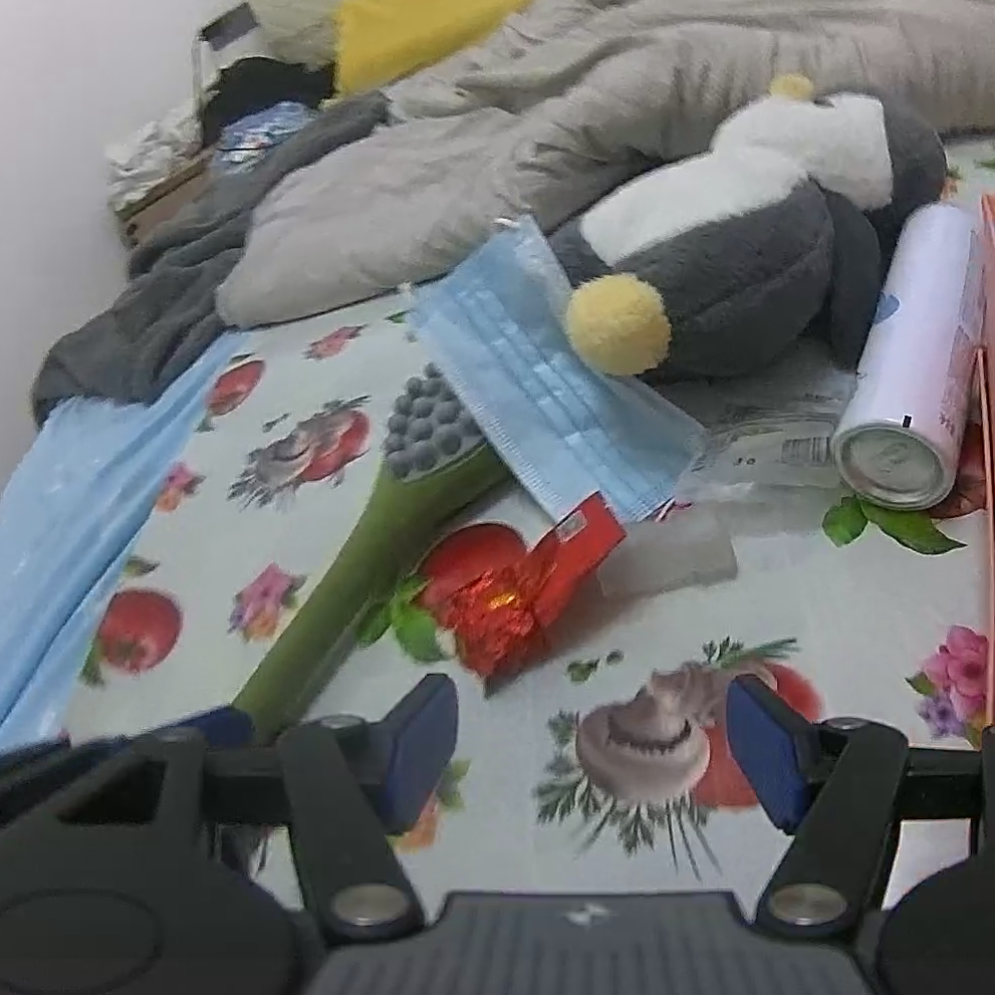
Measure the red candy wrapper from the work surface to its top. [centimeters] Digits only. 2.8
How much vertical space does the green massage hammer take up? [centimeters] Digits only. 4.4
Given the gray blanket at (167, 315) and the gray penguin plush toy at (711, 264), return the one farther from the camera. gray blanket
